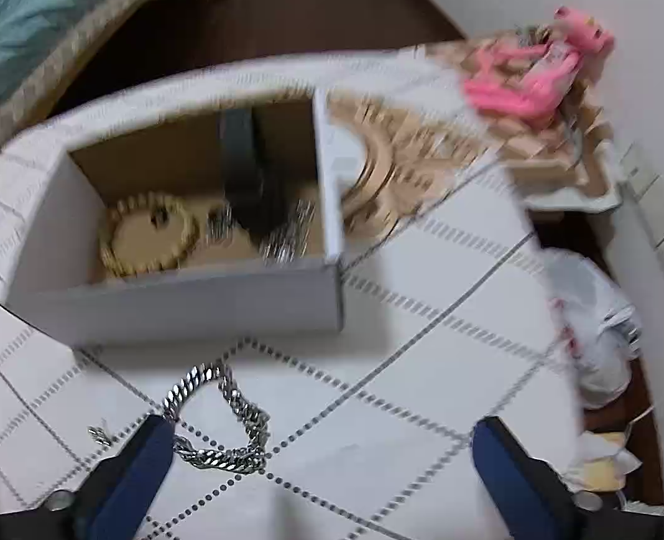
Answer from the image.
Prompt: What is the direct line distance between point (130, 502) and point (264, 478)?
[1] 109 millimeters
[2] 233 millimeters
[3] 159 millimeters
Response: 1

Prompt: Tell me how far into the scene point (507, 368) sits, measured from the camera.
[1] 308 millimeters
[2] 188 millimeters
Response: 2

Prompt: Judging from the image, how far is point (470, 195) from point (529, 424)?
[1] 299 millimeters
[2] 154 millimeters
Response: 2

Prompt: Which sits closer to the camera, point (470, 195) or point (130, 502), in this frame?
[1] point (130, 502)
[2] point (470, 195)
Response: 1

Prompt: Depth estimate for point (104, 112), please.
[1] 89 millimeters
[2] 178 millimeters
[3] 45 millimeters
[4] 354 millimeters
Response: 4

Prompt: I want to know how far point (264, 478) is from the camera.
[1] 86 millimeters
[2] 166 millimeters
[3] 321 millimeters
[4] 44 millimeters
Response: 2

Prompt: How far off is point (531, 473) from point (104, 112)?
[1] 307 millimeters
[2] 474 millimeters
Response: 2

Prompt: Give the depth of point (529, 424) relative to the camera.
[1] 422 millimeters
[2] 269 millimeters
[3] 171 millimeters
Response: 3

